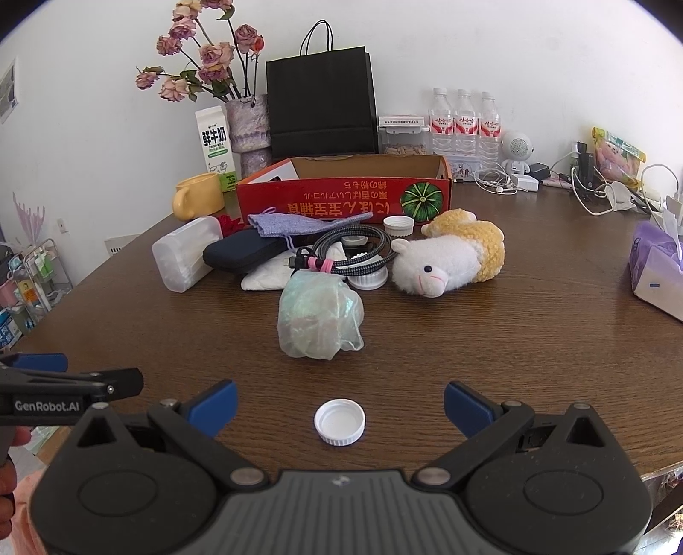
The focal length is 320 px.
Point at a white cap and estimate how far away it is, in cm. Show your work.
Position in the image: (340, 419)
Opposite edges: (314, 422), (365, 422)
Apparent size = 365 - 314 = 51 px
Physical size ≈ 3.0 cm
Distance from the camera = focal length × physical size / apparent size = 320 × 3.0 / 51 = 18.8 cm
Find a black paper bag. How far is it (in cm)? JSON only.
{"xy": [321, 97], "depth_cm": 62.1}
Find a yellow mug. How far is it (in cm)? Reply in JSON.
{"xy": [197, 197], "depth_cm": 55.9}
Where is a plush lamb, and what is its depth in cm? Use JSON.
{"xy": [463, 251], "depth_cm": 26.9}
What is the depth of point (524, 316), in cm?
25.5
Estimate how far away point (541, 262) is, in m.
0.33
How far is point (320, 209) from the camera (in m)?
0.46
